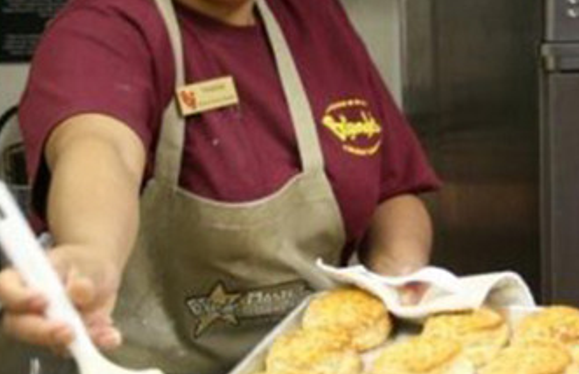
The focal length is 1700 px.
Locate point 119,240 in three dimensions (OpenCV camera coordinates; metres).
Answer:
(-0.16, 0.05, 1.65)

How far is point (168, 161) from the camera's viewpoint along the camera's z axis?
2.10 metres

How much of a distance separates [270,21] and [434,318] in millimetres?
569

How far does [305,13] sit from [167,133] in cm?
34

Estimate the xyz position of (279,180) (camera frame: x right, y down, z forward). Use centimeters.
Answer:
(-1, -1, 217)

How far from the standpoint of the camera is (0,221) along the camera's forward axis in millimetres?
1269

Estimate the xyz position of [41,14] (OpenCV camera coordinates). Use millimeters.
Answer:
(-564, -392, 3880)

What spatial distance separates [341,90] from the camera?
230 cm

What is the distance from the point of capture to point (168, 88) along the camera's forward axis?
6.90 feet

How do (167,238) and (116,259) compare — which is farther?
(167,238)

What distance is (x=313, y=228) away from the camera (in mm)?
2184

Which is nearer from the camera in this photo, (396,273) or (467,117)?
(396,273)

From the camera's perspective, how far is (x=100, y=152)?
71.3 inches

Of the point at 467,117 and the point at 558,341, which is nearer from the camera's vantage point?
the point at 558,341

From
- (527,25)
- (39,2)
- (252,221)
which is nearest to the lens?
(252,221)

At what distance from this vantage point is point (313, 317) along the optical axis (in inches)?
73.2

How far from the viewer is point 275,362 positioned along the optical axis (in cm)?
173

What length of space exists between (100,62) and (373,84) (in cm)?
50

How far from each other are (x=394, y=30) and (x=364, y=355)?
2091 mm

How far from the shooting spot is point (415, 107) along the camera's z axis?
3.82 m

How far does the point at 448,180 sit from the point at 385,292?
5.73ft

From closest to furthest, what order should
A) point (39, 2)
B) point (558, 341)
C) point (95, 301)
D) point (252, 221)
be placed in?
point (95, 301) → point (558, 341) → point (252, 221) → point (39, 2)

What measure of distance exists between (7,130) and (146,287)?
1856 mm
